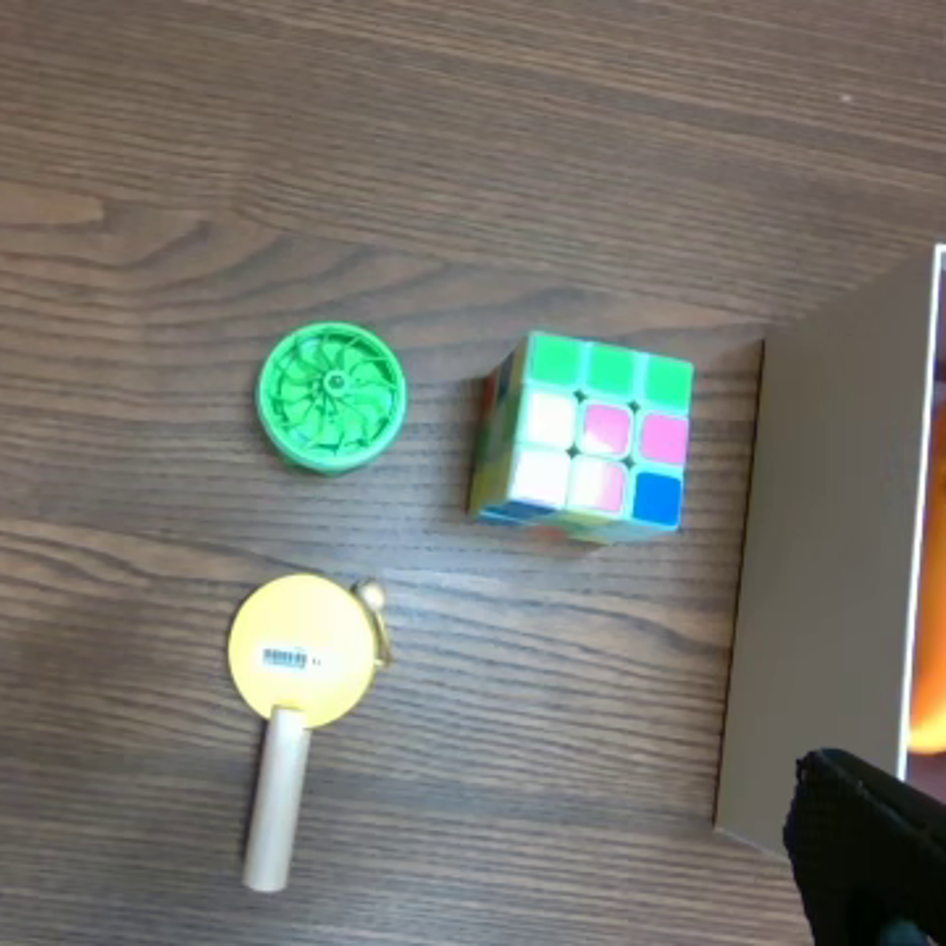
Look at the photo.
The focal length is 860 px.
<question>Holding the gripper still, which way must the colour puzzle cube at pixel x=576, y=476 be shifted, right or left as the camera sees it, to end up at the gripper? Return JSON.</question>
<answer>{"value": "left"}</answer>
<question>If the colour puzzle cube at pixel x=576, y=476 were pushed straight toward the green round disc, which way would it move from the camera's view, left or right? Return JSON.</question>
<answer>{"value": "left"}</answer>
